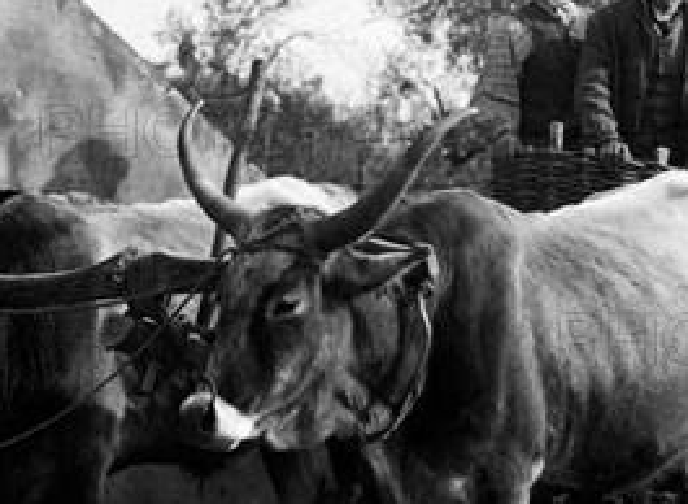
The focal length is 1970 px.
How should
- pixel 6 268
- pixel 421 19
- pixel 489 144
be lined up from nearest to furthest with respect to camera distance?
pixel 6 268
pixel 489 144
pixel 421 19

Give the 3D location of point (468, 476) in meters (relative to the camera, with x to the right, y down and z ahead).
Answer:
(0.42, 0.75, 6.60)

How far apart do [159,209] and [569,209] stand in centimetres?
175

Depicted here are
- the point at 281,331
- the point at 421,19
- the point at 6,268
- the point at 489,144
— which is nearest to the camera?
the point at 281,331

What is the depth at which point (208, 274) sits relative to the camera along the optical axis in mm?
6670

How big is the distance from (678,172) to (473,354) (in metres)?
1.83

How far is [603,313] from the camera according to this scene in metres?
7.04

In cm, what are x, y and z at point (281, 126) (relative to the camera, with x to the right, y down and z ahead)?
(-70, -142, 2227)

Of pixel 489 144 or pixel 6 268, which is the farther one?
pixel 489 144

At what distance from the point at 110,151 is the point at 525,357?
3205 mm

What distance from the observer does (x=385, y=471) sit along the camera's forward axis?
6.66 meters

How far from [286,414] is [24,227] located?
5.64ft

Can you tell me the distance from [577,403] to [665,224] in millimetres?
1053

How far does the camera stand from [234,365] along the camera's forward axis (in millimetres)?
6130

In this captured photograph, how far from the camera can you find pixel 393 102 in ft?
81.8

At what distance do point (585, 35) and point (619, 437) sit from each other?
2.27m

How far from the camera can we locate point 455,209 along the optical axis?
22.2 feet

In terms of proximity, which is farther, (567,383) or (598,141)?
(598,141)

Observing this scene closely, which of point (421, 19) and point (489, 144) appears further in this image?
point (421, 19)

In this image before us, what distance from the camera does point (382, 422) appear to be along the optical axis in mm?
6435

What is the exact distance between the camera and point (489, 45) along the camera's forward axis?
9303 mm

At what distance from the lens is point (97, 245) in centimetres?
762

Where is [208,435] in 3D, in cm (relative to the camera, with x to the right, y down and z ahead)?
(-41, 56, 601)
